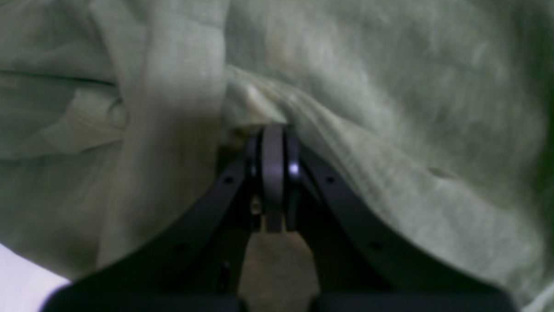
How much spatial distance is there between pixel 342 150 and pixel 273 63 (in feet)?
0.20

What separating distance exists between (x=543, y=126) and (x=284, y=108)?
13.6 centimetres

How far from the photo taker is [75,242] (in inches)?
5.14

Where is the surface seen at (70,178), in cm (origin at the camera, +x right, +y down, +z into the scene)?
(-11.2, 1.2, 13.7)

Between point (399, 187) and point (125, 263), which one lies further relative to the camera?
point (399, 187)

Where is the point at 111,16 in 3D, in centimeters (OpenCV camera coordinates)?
(-7.8, -6.5, 11.9)

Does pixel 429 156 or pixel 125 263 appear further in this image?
pixel 429 156

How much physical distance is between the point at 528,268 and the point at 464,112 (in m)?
0.08

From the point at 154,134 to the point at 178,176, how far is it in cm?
2.1

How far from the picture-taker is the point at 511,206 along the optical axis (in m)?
0.12

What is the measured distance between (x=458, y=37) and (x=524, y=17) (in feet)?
0.12

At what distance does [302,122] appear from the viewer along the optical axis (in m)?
0.12

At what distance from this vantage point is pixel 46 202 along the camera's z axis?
0.14 m

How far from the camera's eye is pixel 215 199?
7.5 cm

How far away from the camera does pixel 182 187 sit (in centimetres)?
11.5

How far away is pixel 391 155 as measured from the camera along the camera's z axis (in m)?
0.12

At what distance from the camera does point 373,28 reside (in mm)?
132

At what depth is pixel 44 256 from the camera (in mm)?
132

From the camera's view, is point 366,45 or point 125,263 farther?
point 366,45

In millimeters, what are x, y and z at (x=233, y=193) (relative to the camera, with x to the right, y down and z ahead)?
(-13, 12, 77)

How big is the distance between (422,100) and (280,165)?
9.3 cm
